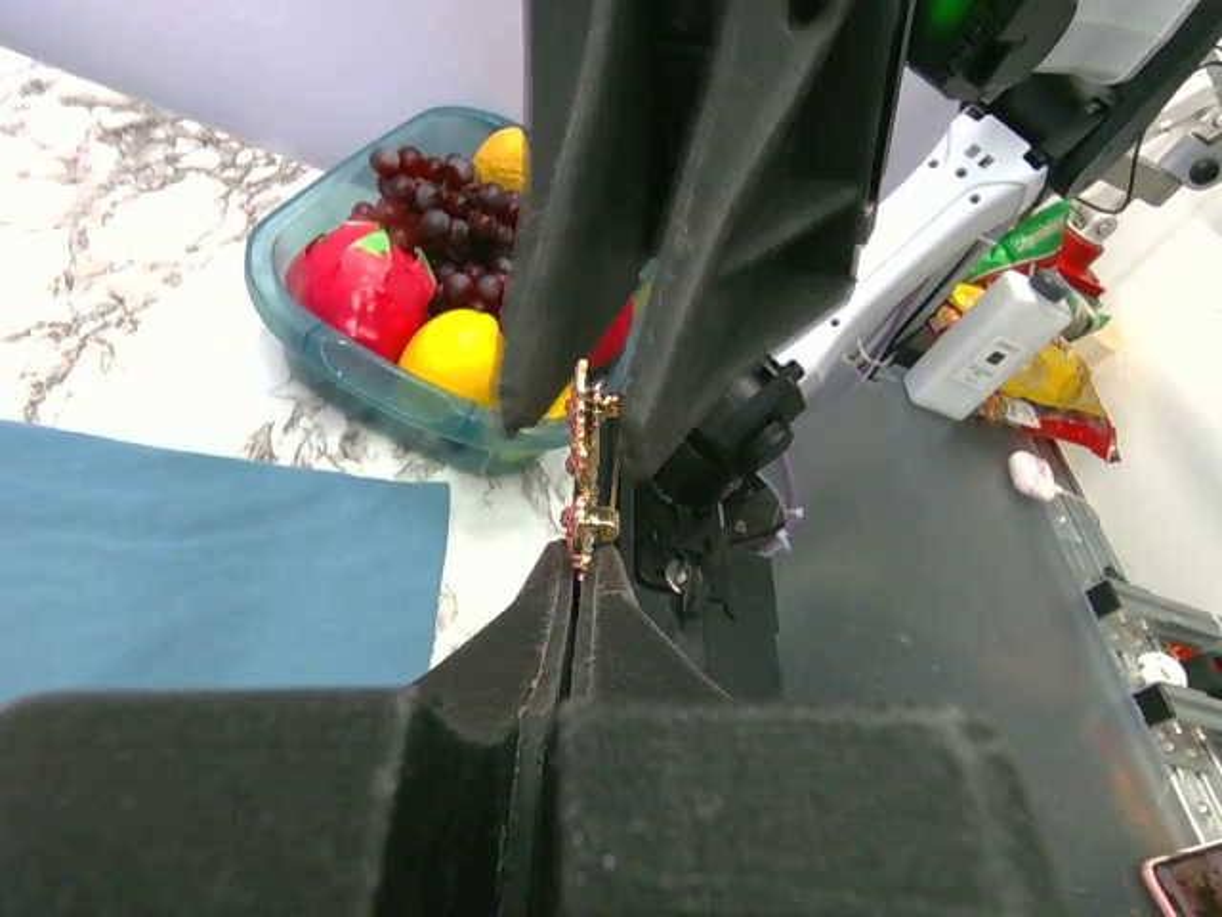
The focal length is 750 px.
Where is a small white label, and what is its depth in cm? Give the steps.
Position in the image: (1003, 352)
Endpoints: (972, 385), (1017, 340)
Size in pixels = √((1017 - 972)² + (385 - 340)²) = 64 px
Real size ≈ 6.3 cm
Distance from the camera = focal length · real size / size in pixels = 750 · 6.3 / 64 = 73.8 cm
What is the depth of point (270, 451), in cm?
46.0
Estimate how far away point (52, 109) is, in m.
0.565
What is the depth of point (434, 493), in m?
0.489
